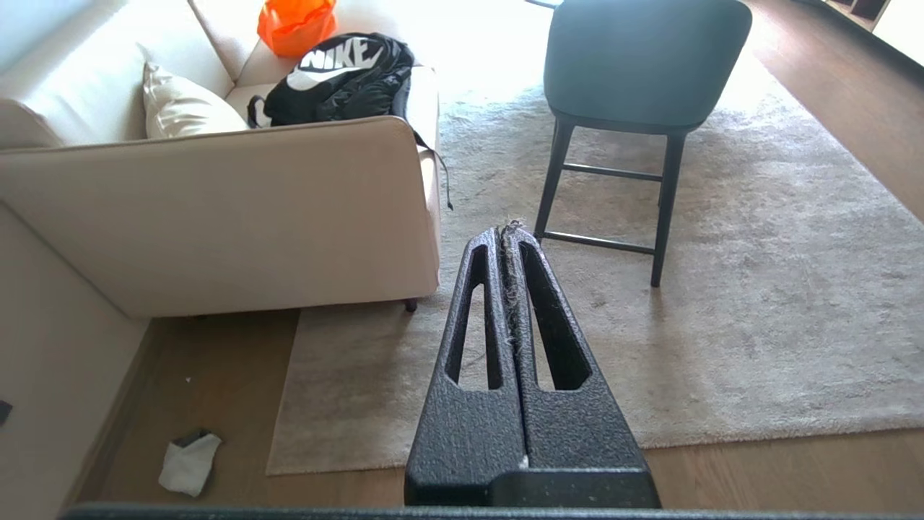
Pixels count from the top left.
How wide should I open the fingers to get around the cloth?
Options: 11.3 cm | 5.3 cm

11.3 cm

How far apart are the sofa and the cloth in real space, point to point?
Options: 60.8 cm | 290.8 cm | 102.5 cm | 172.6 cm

60.8 cm

